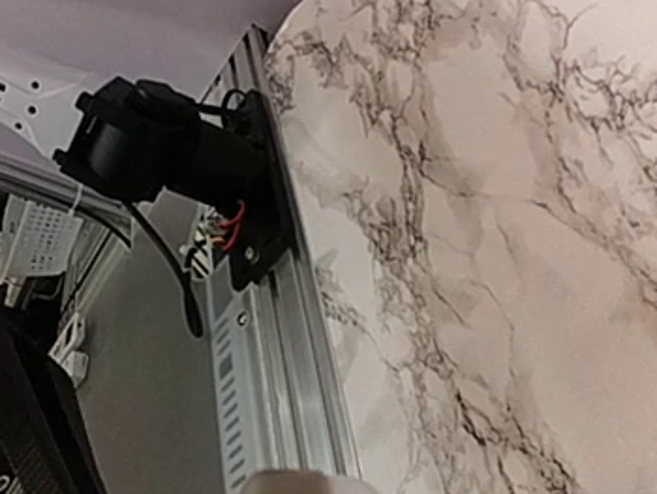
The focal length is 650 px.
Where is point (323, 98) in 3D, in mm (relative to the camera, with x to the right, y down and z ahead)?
(-2, -111, 478)

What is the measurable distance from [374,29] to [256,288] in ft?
0.678

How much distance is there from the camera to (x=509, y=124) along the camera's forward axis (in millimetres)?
313

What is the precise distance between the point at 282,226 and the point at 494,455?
0.240 meters

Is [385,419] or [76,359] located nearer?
[385,419]

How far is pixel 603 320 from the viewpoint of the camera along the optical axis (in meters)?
0.238

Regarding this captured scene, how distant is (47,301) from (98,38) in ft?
2.111

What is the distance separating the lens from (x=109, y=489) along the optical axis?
1.877 ft

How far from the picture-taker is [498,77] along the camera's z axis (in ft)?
1.083

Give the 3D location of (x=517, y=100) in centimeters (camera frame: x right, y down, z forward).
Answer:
(9.6, -7.3, 31.3)

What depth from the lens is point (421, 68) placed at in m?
0.389

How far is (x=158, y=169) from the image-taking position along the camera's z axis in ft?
1.492

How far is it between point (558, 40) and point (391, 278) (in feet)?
0.505

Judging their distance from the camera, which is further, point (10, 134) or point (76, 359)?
point (76, 359)

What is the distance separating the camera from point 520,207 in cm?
29.2

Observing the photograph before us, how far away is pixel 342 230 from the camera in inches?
15.93

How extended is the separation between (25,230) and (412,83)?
74.4cm

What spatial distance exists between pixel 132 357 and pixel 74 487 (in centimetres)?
51.7

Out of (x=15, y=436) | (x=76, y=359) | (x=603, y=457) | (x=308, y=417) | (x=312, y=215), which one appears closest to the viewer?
(x=15, y=436)

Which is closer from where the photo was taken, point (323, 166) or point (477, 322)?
point (477, 322)

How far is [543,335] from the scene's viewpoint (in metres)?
0.259

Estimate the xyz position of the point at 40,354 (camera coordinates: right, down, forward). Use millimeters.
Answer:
(-85, 32, 177)

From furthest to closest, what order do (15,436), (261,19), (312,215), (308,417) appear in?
(261,19) > (312,215) > (308,417) > (15,436)
